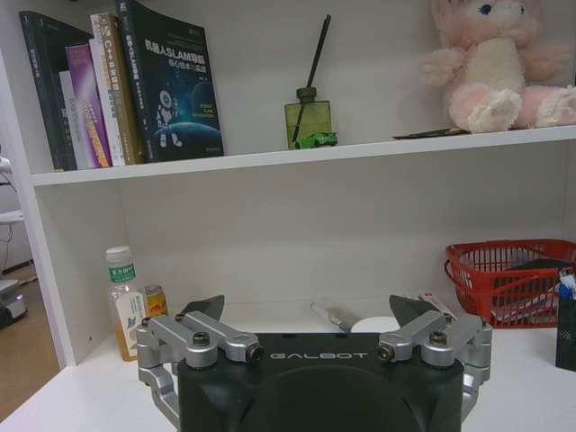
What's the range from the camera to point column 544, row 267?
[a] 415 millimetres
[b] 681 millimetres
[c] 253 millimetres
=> b
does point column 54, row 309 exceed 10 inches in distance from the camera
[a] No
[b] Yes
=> b
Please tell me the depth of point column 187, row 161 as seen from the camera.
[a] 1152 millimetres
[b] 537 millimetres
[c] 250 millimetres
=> b
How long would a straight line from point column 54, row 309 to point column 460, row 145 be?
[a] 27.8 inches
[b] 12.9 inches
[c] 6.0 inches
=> a
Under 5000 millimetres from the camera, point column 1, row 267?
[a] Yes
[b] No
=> a
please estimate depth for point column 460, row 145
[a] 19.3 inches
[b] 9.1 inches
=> a
